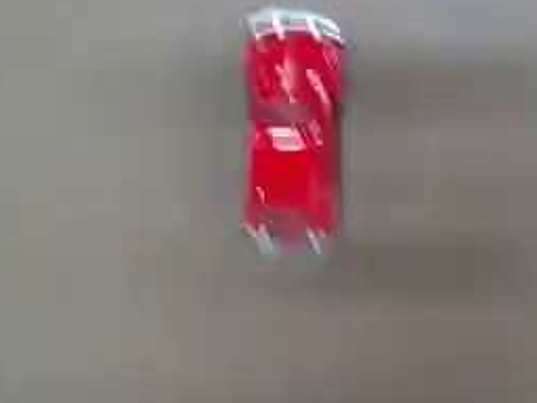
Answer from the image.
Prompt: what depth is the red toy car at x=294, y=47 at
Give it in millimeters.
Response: 375 mm

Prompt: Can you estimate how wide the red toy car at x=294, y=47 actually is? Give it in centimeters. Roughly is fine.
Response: 4 cm

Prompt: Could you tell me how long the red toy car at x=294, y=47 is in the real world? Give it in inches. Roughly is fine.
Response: 5 in

